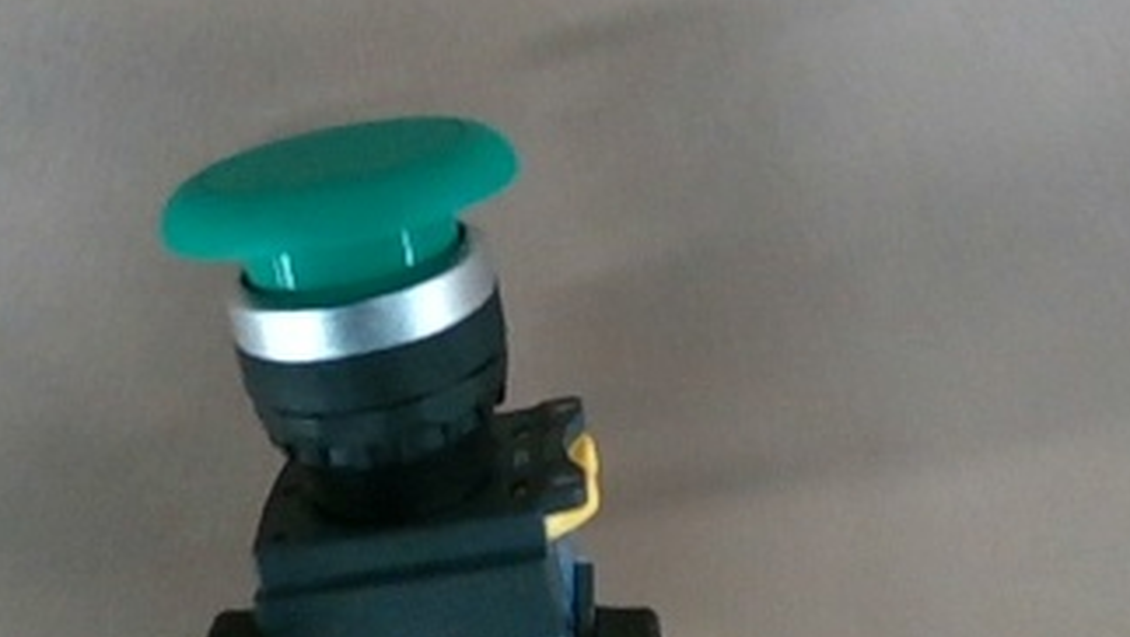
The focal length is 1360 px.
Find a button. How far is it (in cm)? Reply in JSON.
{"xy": [341, 204], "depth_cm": 13.4}
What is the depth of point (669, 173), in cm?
19.9
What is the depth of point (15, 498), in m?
0.216
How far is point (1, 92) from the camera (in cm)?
20.1
